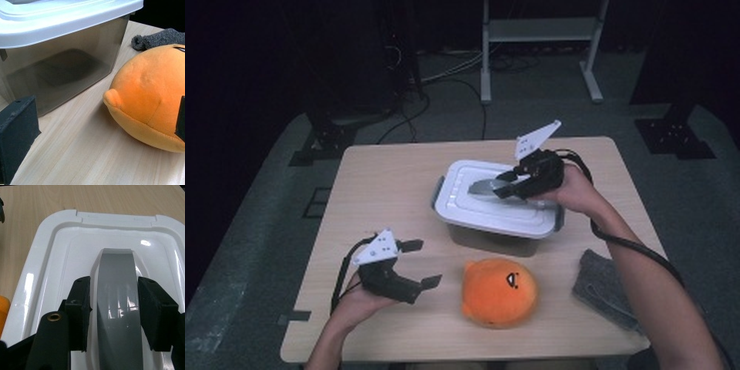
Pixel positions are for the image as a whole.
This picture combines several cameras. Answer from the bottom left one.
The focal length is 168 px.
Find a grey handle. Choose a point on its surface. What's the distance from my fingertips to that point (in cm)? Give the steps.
Where the fingertips would meet: at (110, 287), depth ≈ 11.2 cm
Grey handle: at (115, 300), depth ≈ 8.9 cm
Forward = object depth − fingertip depth = 8.9 − 11.2 = -2.3 cm
Right of the fingertips ≈ 0.1 cm
Down from the fingertips ≈ 0.6 cm
Distance = √(forward² + right² + down²) = √((-2.3)² + 0.1² + 0.6²) = 2.4 cm
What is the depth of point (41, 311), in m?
0.14
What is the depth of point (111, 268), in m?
0.10
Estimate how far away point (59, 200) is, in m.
0.41
